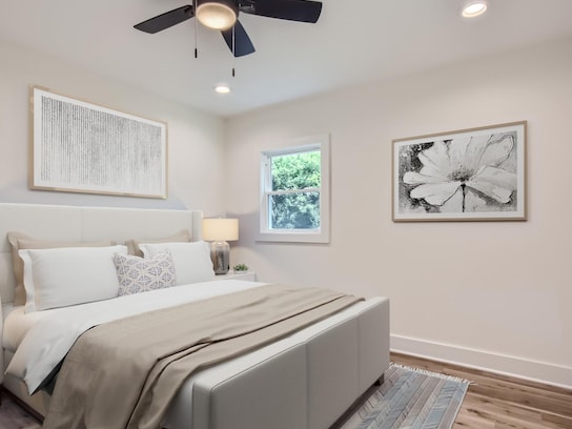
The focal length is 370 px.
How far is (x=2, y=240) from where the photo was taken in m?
2.50

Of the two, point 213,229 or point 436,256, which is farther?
point 213,229

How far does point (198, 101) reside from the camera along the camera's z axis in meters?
3.98

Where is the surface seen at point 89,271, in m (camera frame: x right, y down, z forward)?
(-1.33, 0.39, 2.46)

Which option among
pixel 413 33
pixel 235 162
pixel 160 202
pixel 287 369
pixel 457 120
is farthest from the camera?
pixel 235 162

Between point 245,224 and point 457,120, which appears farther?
point 245,224

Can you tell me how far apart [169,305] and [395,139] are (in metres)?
2.43

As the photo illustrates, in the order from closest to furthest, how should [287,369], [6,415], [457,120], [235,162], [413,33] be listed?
[287,369] → [6,415] → [413,33] → [457,120] → [235,162]

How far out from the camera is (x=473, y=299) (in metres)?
3.02

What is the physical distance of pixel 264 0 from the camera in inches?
75.6

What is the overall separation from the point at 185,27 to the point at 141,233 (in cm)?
181

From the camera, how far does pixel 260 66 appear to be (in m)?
3.15

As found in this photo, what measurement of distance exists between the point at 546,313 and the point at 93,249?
335 cm

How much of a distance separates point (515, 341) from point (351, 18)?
265 cm

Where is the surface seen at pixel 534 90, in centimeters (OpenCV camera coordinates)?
(187, -93, 282)

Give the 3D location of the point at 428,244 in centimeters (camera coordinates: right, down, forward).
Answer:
(124, 26, 324)

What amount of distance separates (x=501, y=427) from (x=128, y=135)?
3626 mm

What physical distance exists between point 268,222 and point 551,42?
3015mm

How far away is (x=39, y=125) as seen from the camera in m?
2.85

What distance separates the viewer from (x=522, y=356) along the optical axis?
9.27ft

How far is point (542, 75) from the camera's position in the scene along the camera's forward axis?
2.79 m

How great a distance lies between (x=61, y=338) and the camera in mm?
1813

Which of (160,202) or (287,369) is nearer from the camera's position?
(287,369)
